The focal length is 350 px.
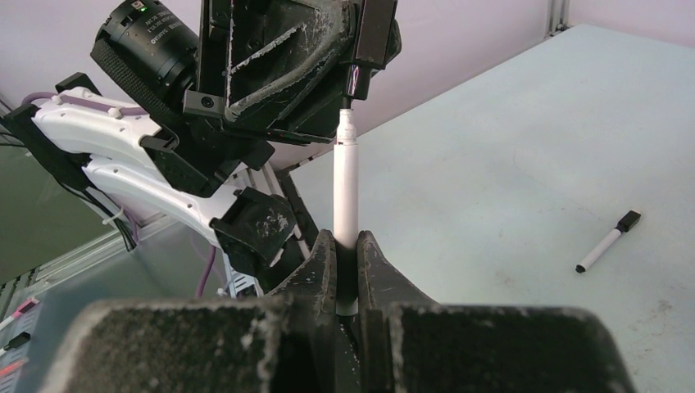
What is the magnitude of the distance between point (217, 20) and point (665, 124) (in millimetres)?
611

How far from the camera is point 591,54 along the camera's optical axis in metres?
0.669

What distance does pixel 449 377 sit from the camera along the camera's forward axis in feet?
0.101

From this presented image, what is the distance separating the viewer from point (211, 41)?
0.178 metres

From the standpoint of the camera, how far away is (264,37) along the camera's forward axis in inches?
6.81

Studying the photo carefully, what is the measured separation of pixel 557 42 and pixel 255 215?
723 mm

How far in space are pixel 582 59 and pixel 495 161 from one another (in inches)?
12.79

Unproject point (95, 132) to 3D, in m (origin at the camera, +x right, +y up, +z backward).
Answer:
(-0.251, 0.064, -0.344)

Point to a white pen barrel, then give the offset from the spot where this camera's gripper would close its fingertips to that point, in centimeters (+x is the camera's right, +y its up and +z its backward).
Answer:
(347,188), offset (0.0, 2.1, 2.4)

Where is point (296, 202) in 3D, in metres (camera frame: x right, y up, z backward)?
(-0.094, -0.010, -0.617)

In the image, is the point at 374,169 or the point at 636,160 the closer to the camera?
the point at 636,160

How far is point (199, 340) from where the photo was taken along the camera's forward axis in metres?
0.033

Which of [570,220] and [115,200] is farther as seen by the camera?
[115,200]

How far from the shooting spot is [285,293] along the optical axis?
83 millimetres

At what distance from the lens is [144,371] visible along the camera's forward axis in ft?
0.103

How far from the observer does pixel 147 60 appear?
222 millimetres

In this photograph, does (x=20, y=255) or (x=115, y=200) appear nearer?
(x=115, y=200)

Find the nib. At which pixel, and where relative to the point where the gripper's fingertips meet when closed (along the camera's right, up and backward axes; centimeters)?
(347,103), offset (0.0, 5.1, 2.3)

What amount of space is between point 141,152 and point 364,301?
306 millimetres
